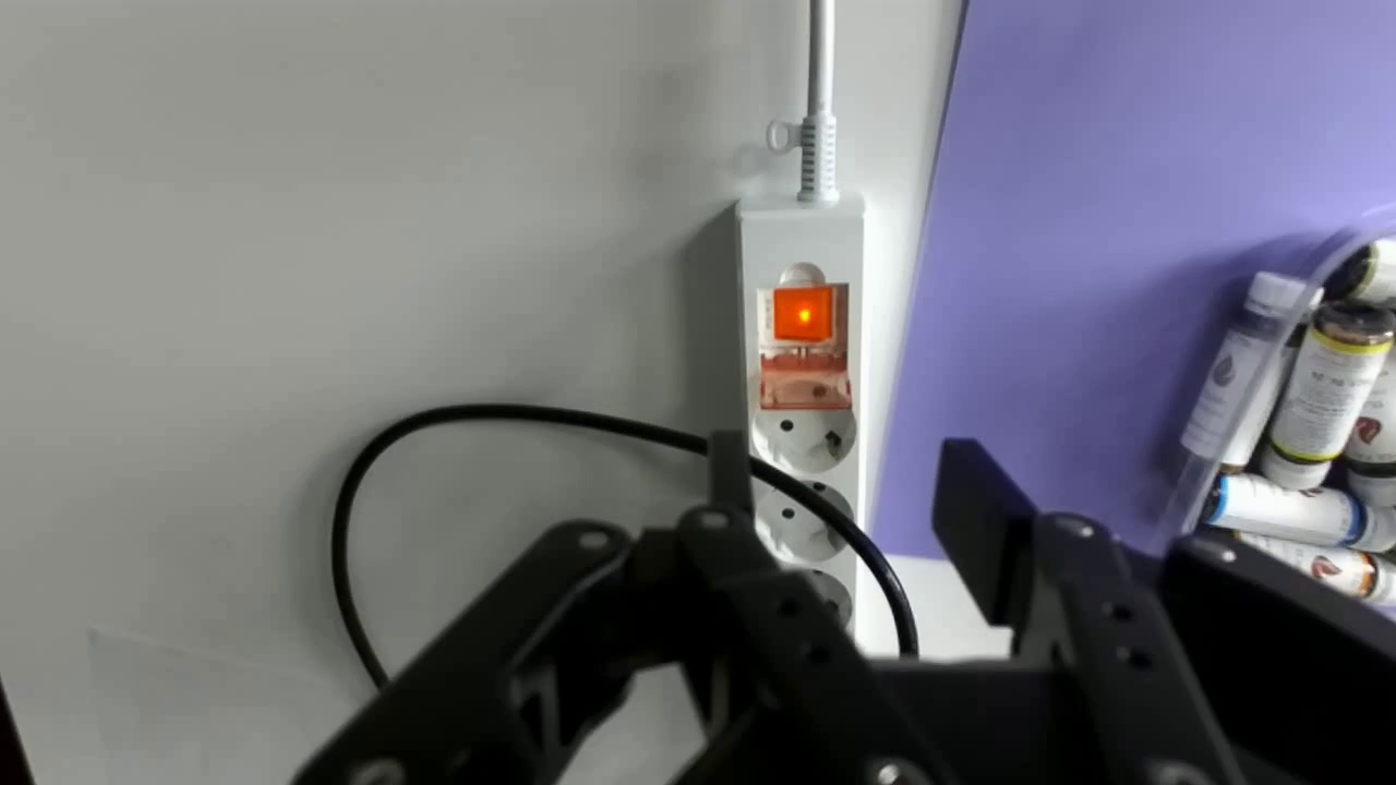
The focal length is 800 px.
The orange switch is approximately 2.1 cm in width.
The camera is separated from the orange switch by 29.1 cm.
